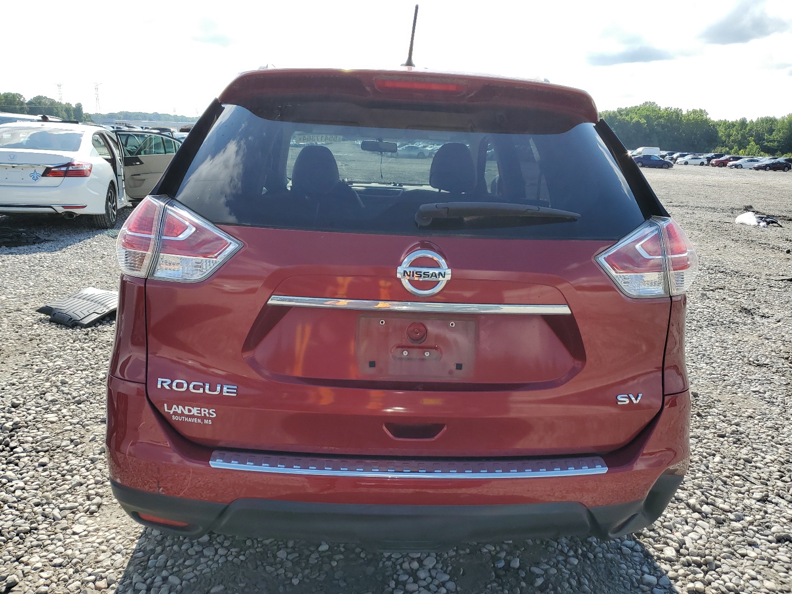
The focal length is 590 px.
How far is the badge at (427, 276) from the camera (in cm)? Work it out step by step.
Opposite edges: (396, 272), (451, 272)
Real span ≈ 13.1 cm
Span in pixels = 451 − 396 = 55 px
Depth = focal length × real span ÷ span in pixels = 590 × 13.1 ÷ 55 = 140.5 cm
